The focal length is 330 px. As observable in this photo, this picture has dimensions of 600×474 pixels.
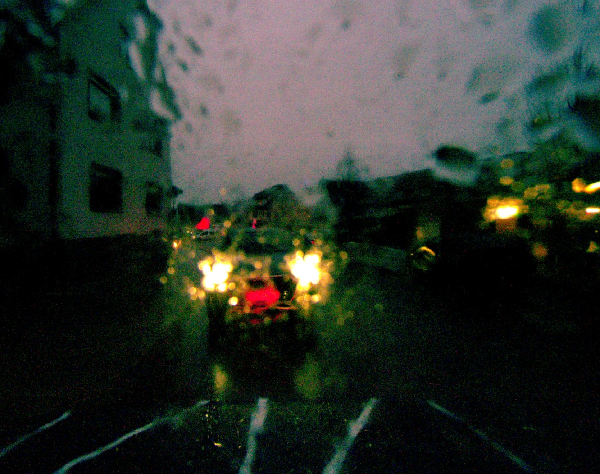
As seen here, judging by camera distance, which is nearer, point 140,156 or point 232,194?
point 140,156

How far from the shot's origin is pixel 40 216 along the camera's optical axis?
763 centimetres

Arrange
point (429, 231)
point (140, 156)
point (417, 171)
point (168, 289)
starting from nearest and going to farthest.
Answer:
point (168, 289), point (140, 156), point (429, 231), point (417, 171)

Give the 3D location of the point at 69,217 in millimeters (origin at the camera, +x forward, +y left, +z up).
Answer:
(7999, 6102, 498)

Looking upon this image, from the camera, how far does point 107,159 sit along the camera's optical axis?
983 cm

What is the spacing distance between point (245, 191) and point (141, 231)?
34.9 meters

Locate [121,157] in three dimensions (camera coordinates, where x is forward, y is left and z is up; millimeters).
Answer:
(10640, 6217, 2744)

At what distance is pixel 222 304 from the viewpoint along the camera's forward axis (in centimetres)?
498

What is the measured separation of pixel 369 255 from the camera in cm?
2042

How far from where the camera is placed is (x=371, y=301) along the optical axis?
799cm

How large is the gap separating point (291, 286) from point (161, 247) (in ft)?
35.9

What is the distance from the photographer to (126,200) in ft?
36.3

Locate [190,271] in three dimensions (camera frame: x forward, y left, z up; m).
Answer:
(13.07, 4.58, -1.43)

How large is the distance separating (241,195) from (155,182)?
109ft

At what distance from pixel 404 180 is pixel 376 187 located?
647 centimetres

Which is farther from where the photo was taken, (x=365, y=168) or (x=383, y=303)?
(x=365, y=168)

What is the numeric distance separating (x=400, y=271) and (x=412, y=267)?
1.14 metres

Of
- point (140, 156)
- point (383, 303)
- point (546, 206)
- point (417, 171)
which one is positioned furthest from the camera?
point (417, 171)

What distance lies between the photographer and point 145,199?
12.7 meters

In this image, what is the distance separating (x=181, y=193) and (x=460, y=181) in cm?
3615

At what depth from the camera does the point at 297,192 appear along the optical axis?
74.8 metres

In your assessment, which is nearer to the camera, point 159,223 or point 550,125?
point 550,125

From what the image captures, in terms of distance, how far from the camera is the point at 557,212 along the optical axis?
15347mm
